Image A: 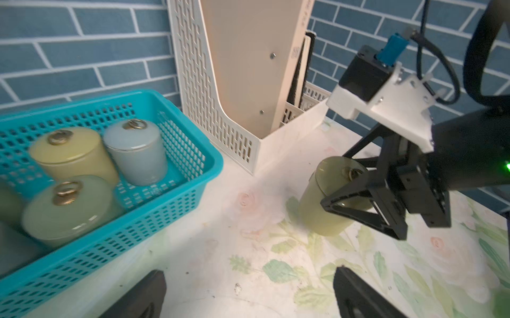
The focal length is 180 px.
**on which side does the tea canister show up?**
Left.

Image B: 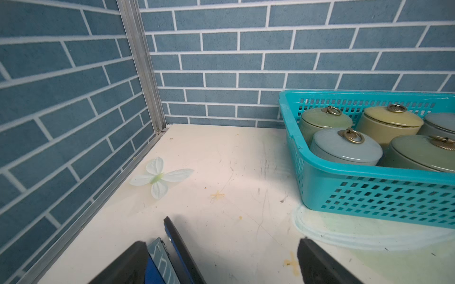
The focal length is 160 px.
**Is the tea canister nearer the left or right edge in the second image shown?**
Right.

